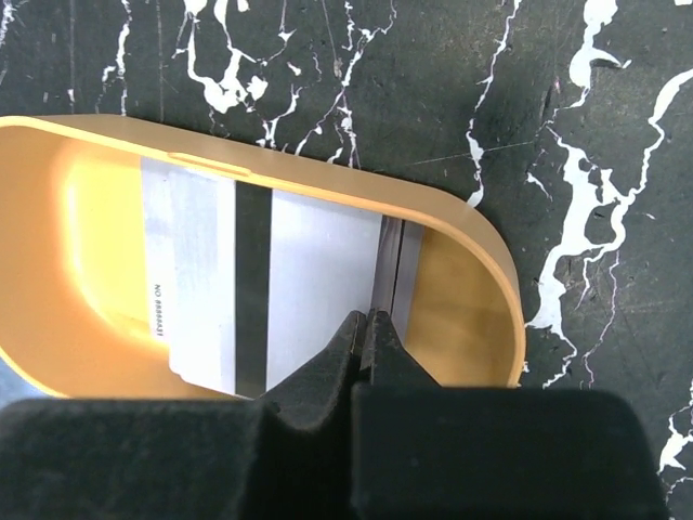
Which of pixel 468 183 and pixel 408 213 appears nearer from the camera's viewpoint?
pixel 408 213

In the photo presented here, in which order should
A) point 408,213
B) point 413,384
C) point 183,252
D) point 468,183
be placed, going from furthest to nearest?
1. point 183,252
2. point 468,183
3. point 408,213
4. point 413,384

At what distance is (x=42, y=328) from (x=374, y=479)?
0.207 m

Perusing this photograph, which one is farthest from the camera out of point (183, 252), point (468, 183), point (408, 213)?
point (183, 252)

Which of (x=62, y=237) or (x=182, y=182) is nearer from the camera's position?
(x=182, y=182)

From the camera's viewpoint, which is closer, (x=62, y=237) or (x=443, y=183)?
(x=443, y=183)

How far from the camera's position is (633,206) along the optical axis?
0.451 ft

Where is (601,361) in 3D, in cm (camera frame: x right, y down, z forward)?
(9.0, 3.6, 15.7)

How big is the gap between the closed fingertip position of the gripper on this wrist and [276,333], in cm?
3.9

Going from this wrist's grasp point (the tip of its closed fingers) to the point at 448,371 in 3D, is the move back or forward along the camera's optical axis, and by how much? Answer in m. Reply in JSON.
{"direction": "forward", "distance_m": 0.022}

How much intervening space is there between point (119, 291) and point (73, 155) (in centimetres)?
5.8

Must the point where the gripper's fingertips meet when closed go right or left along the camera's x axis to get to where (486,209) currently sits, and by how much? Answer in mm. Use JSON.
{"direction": "right", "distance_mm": 40}

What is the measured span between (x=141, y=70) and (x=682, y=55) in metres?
0.177

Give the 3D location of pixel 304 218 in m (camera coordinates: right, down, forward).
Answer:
(-0.013, -0.013, 0.153)

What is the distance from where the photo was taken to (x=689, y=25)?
119mm

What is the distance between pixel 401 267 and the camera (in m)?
0.161

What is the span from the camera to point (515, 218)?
15.0cm

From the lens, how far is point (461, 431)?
31 mm

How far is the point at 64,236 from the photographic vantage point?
0.667ft

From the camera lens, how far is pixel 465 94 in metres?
0.144

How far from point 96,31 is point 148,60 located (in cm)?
2.2

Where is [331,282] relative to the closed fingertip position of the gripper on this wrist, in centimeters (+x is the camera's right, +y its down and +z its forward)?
(-1.1, -1.2, 1.0)

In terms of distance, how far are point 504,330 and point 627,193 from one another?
5.7cm

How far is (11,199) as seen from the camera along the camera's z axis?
0.180m

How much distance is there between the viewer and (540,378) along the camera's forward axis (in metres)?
0.166

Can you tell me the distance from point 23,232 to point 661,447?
251 millimetres

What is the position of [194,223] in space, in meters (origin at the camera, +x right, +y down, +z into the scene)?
(-0.052, -0.012, 0.167)
